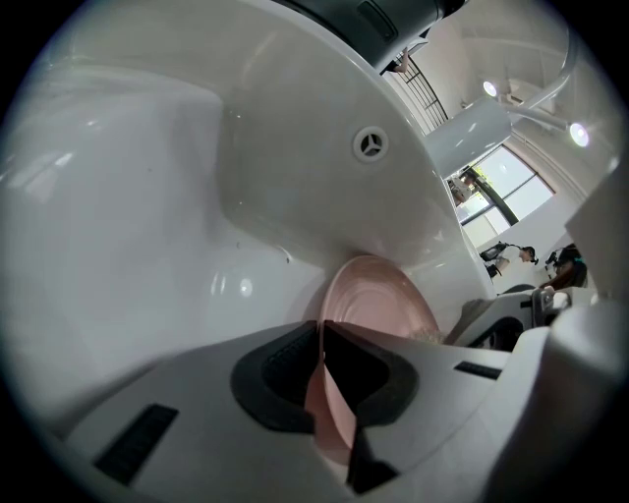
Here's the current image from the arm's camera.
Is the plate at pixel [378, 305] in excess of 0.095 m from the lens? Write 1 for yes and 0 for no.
1
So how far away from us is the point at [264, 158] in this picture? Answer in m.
0.090 m, roughly.
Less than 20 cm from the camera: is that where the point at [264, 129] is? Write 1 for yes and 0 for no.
1
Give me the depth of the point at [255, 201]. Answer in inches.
Maybe 4.4 in.
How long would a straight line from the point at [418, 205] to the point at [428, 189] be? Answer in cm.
Close to 2.1 cm.
